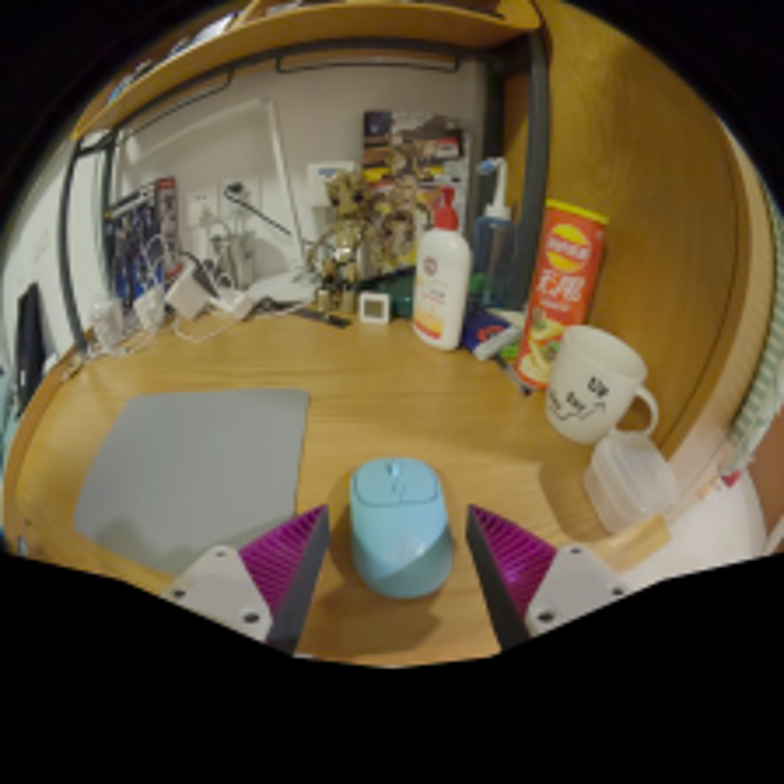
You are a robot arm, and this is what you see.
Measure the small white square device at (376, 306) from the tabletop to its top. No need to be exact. 42 millimeters
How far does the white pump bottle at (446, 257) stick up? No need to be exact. 165 millimeters
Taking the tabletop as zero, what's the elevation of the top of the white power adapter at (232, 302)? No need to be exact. 41 millimeters
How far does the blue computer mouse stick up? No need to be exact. 35 millimeters
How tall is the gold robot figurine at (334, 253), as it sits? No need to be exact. 208 millimeters
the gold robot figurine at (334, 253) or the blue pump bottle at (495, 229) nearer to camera the blue pump bottle
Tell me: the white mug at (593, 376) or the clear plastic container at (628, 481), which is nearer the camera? the clear plastic container
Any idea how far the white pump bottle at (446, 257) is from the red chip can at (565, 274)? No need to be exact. 133 millimeters
